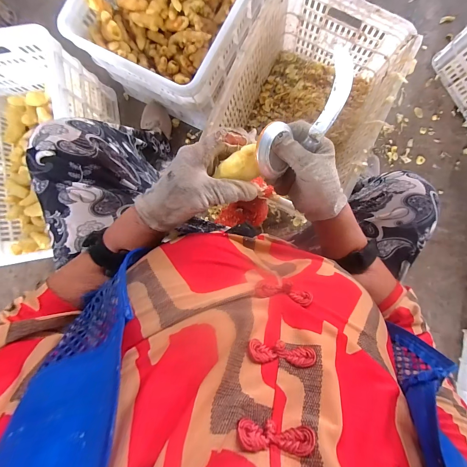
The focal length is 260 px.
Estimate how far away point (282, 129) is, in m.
0.26
